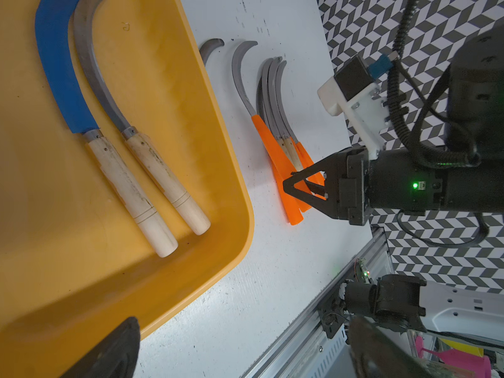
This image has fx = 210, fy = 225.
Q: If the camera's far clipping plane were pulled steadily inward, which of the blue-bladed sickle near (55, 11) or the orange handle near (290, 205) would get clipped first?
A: the orange handle
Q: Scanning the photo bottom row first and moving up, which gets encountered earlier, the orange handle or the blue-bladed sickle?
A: the orange handle
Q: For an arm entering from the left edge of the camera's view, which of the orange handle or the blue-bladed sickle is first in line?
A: the blue-bladed sickle
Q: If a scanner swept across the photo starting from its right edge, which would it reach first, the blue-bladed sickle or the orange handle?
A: the orange handle
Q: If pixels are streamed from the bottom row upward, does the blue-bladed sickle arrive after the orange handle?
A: yes
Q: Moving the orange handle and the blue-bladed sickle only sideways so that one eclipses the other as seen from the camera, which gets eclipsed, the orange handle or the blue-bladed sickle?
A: the orange handle
